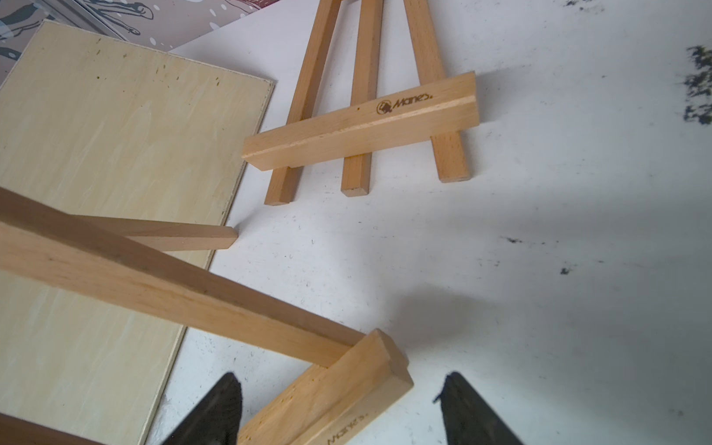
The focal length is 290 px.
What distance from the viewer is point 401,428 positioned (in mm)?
176

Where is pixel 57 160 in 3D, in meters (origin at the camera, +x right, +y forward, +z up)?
(-0.324, 0.300, 0.063)

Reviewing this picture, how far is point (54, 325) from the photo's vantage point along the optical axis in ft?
0.877

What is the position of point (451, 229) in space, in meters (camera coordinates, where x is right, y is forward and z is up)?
(0.063, 0.201, -0.004)

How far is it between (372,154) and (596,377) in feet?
0.621

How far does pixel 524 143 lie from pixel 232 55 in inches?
16.70

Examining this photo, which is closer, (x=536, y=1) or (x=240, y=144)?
(x=536, y=1)

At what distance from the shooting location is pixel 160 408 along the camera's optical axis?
0.265 metres

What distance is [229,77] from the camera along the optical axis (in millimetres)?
350

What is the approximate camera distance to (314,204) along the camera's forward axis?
0.857 feet

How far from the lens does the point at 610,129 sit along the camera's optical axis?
17.9 centimetres

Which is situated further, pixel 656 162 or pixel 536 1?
pixel 536 1

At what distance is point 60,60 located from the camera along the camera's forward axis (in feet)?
1.108

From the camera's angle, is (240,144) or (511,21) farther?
(240,144)

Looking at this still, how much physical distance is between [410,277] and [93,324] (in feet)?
1.002

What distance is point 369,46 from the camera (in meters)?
0.273

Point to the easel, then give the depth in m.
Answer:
(60, 254), 0.083 m

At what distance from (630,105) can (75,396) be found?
1.566 ft
